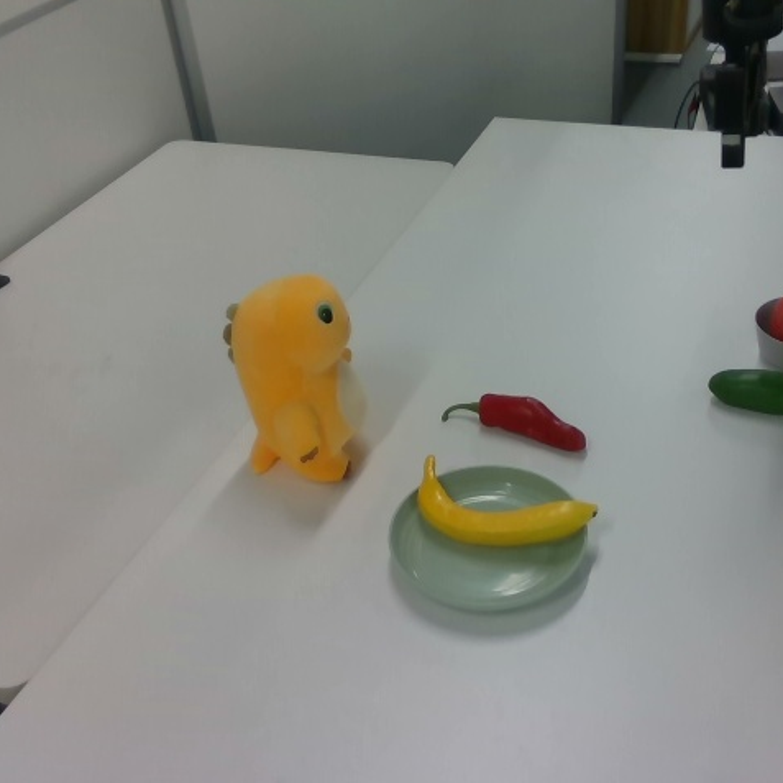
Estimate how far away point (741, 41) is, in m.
0.930
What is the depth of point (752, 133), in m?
1.050
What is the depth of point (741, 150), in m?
0.970
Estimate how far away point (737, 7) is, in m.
0.916
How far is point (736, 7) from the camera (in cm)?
91.6
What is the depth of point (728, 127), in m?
0.940
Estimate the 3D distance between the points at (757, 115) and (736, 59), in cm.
11.3
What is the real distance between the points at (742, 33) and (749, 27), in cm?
0.8
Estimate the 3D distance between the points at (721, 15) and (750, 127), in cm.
15.4
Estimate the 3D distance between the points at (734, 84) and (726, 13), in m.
0.066
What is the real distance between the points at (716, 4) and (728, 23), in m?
0.021
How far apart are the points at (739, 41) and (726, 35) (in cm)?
1.4
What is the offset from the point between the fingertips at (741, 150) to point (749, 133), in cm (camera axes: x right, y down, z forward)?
1.8, -2.5, 3.1
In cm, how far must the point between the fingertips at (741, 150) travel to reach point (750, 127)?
4.4
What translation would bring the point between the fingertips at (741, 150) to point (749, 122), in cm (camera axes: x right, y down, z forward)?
1.6, -3.5, 2.5
